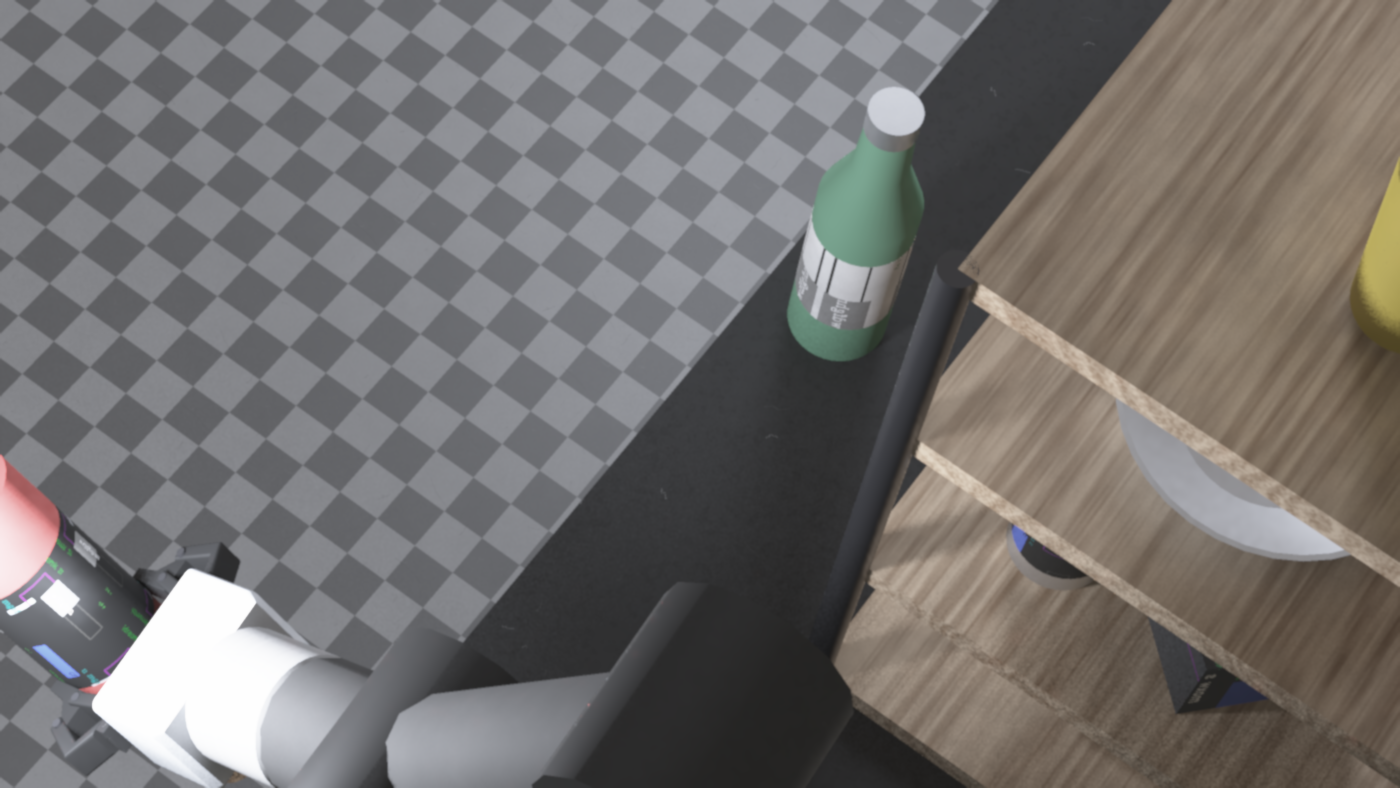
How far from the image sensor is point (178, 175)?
101.87 inches

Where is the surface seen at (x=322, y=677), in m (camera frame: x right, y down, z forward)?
(-0.165, 0.124, 1.269)

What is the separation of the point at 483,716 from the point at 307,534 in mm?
1317

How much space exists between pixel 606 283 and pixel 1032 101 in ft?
2.677

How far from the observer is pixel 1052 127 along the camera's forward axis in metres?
1.814

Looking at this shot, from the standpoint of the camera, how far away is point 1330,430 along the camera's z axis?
1.194 metres

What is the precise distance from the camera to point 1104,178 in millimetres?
1238

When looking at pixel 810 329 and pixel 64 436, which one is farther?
pixel 64 436

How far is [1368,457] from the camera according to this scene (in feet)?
3.904

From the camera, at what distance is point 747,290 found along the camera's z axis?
8.495 feet

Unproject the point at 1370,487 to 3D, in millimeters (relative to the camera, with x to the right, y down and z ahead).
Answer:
(273, 38, 1184)

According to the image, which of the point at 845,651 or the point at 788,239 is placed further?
the point at 788,239

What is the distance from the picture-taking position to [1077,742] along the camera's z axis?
1.615 metres

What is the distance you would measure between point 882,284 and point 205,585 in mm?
473

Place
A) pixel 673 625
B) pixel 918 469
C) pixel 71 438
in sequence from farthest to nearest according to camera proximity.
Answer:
pixel 71 438, pixel 918 469, pixel 673 625

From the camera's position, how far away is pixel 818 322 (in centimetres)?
169.4

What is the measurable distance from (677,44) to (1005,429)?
1.398 meters

